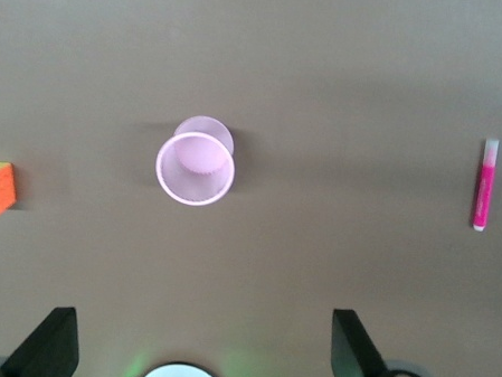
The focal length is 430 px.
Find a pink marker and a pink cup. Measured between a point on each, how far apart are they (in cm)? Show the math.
Pink marker: at (491, 144), depth: about 58.0 cm
Pink cup: at (196, 162), depth: about 59.2 cm
Gap in the image plane: about 39.9 cm
Depth gap = 59.2 - 58.0 = 1.2 cm
Total distance = sqrt(gap in the image plane^2 + depth gap^2) = sqrt(39.9^2 + 1.2^2) = 39.9 cm
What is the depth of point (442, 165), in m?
0.594
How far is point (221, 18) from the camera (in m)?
0.541
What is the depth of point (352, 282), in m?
0.658
